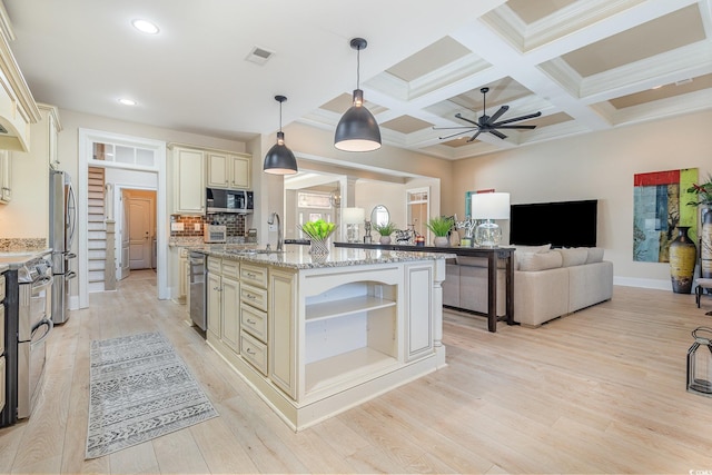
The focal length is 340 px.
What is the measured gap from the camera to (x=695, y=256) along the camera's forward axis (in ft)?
17.7

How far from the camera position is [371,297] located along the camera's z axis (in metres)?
2.50

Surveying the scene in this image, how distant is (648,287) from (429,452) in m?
6.61

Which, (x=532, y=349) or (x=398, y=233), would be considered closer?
(x=532, y=349)

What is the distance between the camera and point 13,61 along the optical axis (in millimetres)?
2059

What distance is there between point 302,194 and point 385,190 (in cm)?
278

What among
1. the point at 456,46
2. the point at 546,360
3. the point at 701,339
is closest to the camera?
the point at 701,339

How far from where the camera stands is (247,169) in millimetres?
5809

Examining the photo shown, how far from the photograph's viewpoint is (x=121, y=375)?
8.02ft

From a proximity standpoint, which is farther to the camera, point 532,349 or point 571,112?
point 571,112

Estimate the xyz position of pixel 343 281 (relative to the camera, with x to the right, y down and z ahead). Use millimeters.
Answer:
(-76, 263, 1988)

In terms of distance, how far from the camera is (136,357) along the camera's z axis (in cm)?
278

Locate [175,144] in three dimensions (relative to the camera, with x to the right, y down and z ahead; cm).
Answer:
(-274, -142, 511)

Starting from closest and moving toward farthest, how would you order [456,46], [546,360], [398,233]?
[546,360] < [456,46] < [398,233]

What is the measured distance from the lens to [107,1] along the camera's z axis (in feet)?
7.93

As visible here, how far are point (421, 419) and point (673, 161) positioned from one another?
6845mm

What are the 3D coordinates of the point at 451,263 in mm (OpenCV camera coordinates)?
(1203, 324, 4258)

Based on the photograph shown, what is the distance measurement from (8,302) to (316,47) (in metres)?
2.83

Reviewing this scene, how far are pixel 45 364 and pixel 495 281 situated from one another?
3.98m

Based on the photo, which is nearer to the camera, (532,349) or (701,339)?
(701,339)

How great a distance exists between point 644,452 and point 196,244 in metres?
5.58

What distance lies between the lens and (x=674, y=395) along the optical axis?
2100 millimetres

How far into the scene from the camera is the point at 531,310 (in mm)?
3592
